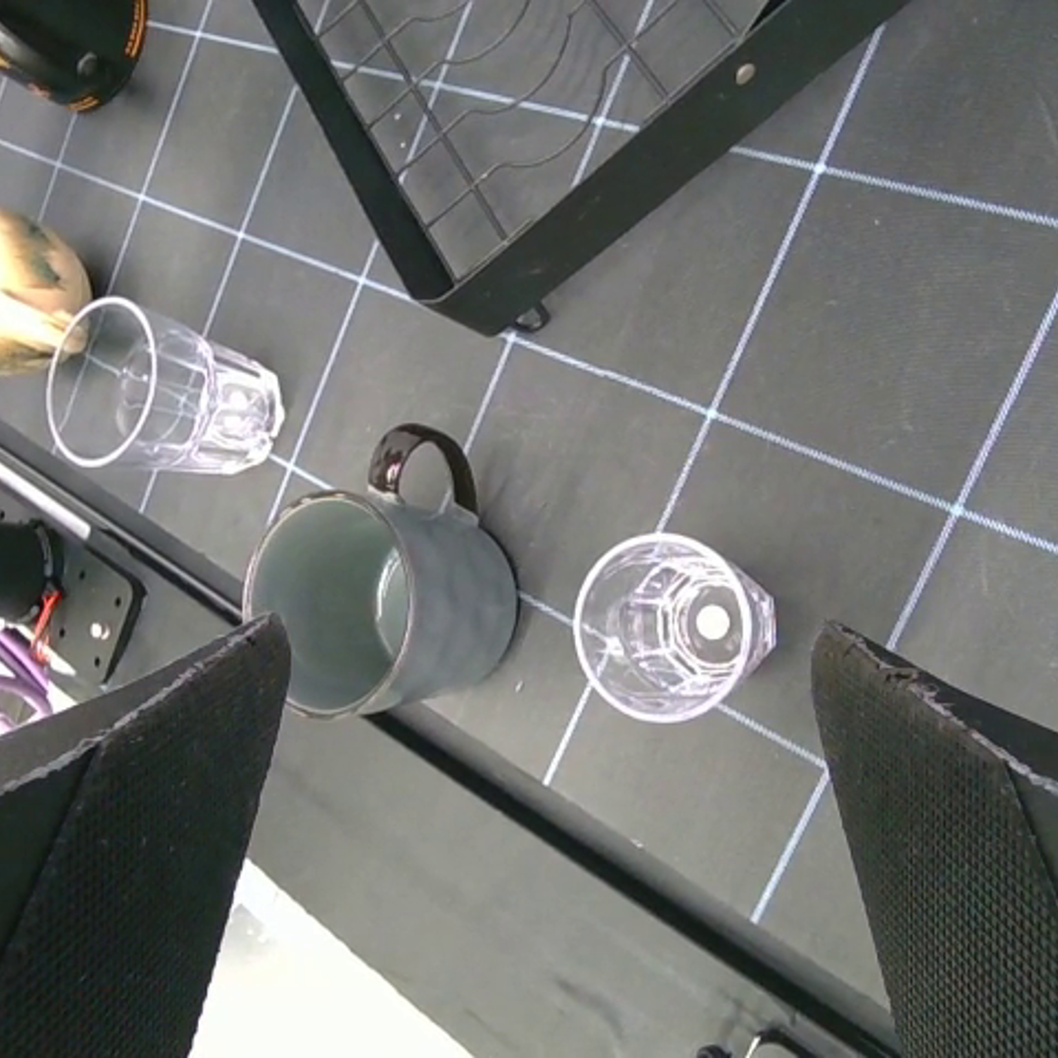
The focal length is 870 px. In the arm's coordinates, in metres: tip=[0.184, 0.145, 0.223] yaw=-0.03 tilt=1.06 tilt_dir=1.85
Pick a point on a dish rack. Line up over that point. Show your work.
Dish rack: pixel (503, 133)
Going straight down, the gripper lands at: (815, 629)
Error right in the picture ≈ -0.143 m
Error up in the picture ≈ 0.241 m
Picture right, in the arm's axes = (cos(yaw), sin(yaw)) = (cos(-0.03), sin(-0.03)) = (1.000, -0.030)
Picture up, in the arm's axes = (-sin(yaw), cos(yaw)) = (0.030, 1.000)
Move = error right · picture right + error up · picture up = -0.143 · (1.000, -0.030) + 0.241 · (0.030, 1.000) = (-0.136, 0.245) m
Target = tip + move = (0.184, 0.145) + (-0.136, 0.245) = (0.048, 0.390) m
Length of the move = √((-0.136)² + 0.245²) = 0.280 m
Already lined up (within 0.02 m)? 0.280 ≥ 0.02, so no
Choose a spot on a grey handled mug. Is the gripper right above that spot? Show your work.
Grey handled mug: pixel (380, 583)
Going straight down, the gripper lands at: (815, 629)
Error right in the picture ≈ -0.209 m
Error up in the picture ≈ 0.020 m
Picture right, in the arm's axes = (cos(yaw), sin(yaw)) = (cos(-0.03), sin(-0.03)) = (1.000, -0.030)
Picture up, in the arm's axes = (-sin(yaw), cos(yaw)) = (0.030, 1.000)
Move = error right · picture right + error up · picture up = -0.209 · (1.000, -0.030) + 0.020 · (0.030, 1.000) = (-0.208, 0.026) m
Target = tip + move = (0.184, 0.145) + (-0.208, 0.026) = (-0.024, 0.171) m
Length of the move = √((-0.208)² + 0.026²) = 0.210 m
Lined up (within 0.02 m)? 0.210 ≥ 0.02, so no
